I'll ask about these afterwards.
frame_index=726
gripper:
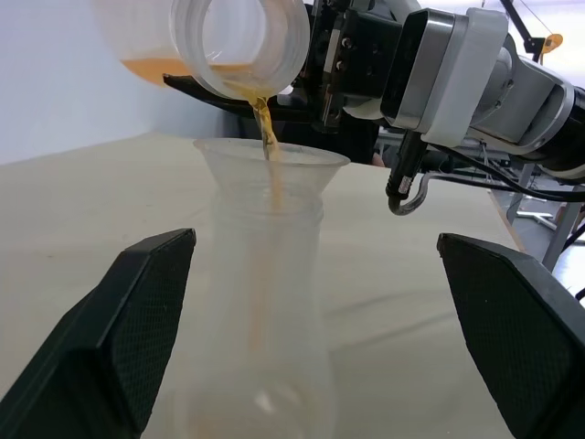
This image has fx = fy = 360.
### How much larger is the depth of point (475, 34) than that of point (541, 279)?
About 2.7 in.

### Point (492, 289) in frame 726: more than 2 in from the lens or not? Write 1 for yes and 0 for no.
1

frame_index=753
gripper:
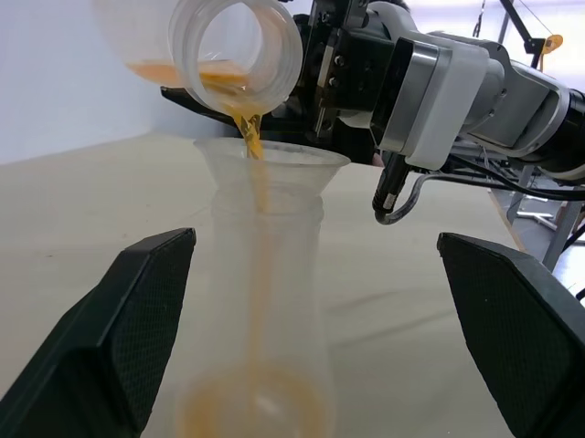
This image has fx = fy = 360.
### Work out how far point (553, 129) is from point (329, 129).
About 6.7 in.

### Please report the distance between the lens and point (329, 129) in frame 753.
About 6.9 in.

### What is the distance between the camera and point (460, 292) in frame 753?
About 3.5 in.

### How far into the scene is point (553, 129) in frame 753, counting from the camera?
About 9.3 in.

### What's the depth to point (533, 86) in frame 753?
About 8.9 in.

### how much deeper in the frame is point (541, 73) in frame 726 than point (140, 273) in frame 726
About 5.5 in.

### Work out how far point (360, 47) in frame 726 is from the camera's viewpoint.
About 6.0 in.

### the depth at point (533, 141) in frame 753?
About 9.5 in.

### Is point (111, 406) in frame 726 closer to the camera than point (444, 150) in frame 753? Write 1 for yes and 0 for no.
1

